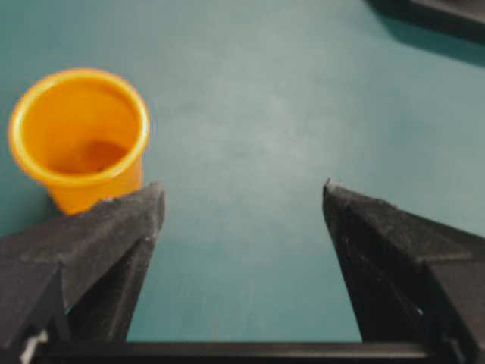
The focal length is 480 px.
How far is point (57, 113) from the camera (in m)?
0.24
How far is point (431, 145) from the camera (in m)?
0.31
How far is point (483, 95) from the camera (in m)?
0.34
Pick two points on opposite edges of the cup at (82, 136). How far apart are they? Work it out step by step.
Physical span: about 6.4 cm
Opposite edges: (17, 163), (147, 111)
Span in pixels = sqrt((147 - 17)^2 + (163 - 111)^2) = 140 px
